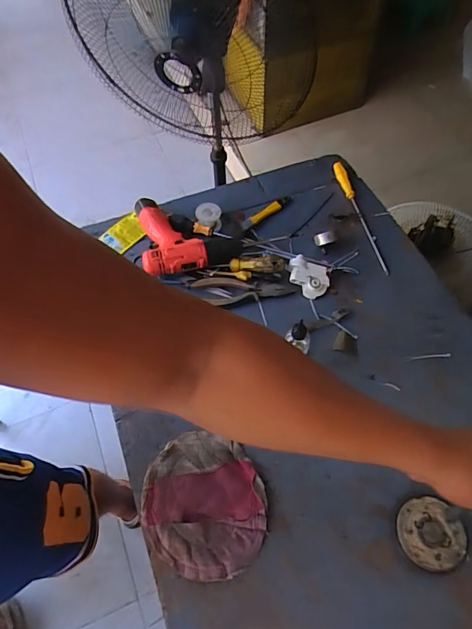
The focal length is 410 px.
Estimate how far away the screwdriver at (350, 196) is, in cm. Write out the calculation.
Edge pixels: (334, 162), (389, 274)
Real size across the view ~ 26.1 cm
Size in pixels = sqrt((389 - 334)**2 + (274 - 162)**2) = 125 px
Distance from the camera = focal length * real size / size in pixels = 410 * 26.1 / 125 = 85.6 cm
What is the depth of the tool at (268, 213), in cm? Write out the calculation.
Edge pixels: (242, 228), (290, 197)
Real size across the view ~ 12.2 cm
Size in pixels = sqrt((290 - 242)**2 + (228 - 197)**2) = 57 px
Distance from the camera = focal length * real size / size in pixels = 410 * 12.2 / 57 = 87.8 cm
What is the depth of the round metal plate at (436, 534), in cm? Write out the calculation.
Edge pixels: (431, 496), (431, 572)
Real size across the view ~ 10.4 cm
Size in pixels = 572 - 496 = 76 px
Distance from the camera = focal length * real size / size in pixels = 410 * 10.4 / 76 = 56.1 cm
